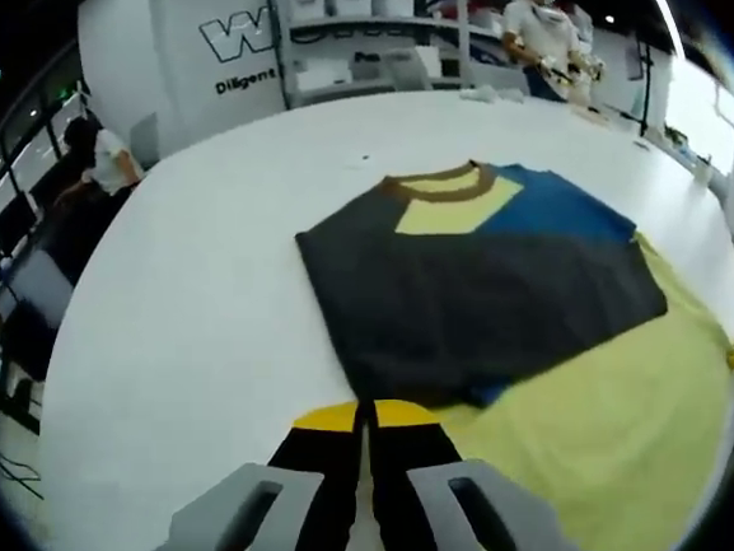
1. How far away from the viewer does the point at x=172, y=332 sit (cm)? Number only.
16.4
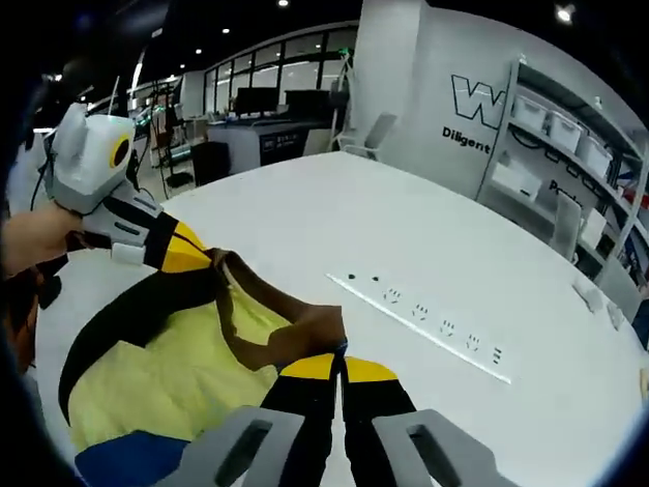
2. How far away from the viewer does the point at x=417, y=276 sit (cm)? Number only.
29.8
